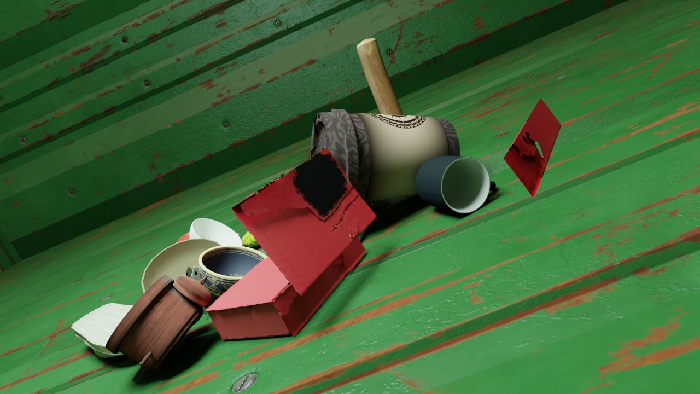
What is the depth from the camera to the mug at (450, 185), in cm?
78.9
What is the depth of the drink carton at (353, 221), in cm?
87.8
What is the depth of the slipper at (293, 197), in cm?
113.3
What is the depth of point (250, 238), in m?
1.140
